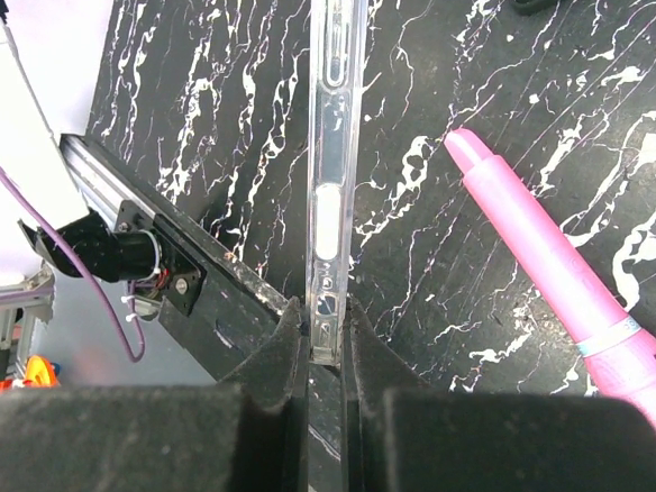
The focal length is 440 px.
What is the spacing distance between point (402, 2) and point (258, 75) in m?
0.169

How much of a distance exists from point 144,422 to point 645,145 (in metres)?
0.325

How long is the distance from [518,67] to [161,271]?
462mm

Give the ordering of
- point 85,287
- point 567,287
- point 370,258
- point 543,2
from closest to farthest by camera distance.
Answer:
point 567,287, point 543,2, point 370,258, point 85,287

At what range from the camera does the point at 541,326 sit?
0.309m

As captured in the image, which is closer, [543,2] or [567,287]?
[567,287]

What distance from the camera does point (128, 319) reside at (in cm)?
62.6

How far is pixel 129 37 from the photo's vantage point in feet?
1.989

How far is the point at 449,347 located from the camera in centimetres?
35.1

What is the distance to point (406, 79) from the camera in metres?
0.363

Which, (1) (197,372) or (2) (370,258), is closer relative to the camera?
(2) (370,258)

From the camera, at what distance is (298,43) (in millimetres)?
429

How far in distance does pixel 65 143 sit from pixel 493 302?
72.5cm

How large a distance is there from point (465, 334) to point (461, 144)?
0.476ft

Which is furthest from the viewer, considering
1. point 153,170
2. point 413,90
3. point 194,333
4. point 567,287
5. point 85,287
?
point 85,287

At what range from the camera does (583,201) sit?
29.0 cm

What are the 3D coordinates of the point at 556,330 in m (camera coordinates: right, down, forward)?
(0.160, 0.059, 0.303)

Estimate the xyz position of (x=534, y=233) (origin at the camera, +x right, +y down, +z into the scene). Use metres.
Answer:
(0.133, -0.008, 0.282)

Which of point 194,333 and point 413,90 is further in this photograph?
point 194,333

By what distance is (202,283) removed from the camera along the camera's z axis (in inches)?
21.20

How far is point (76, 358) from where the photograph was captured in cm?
74.9

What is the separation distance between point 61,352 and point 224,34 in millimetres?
634

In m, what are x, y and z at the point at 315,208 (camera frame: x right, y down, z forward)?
(-0.003, -0.009, 0.105)
